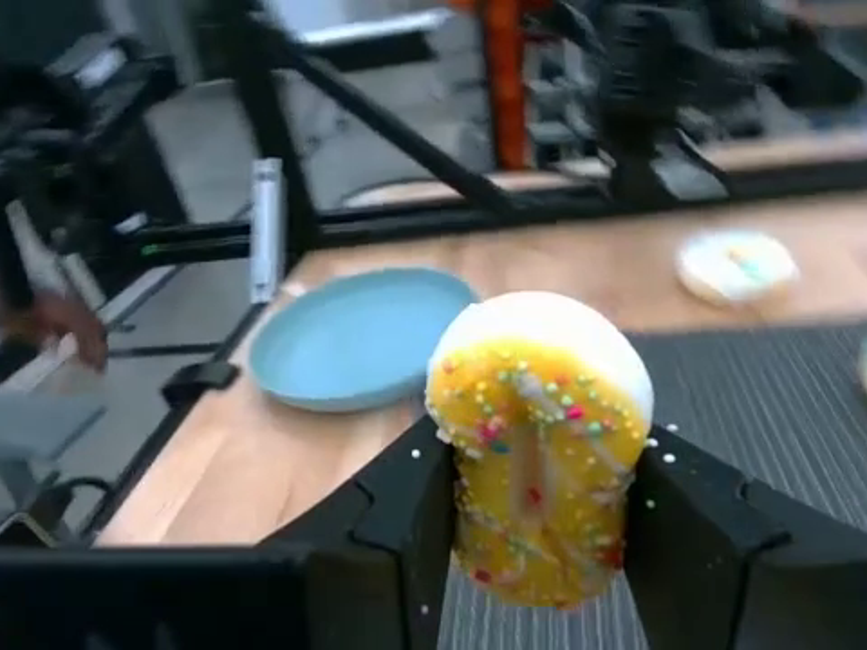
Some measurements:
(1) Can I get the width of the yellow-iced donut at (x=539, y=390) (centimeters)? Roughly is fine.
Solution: 3
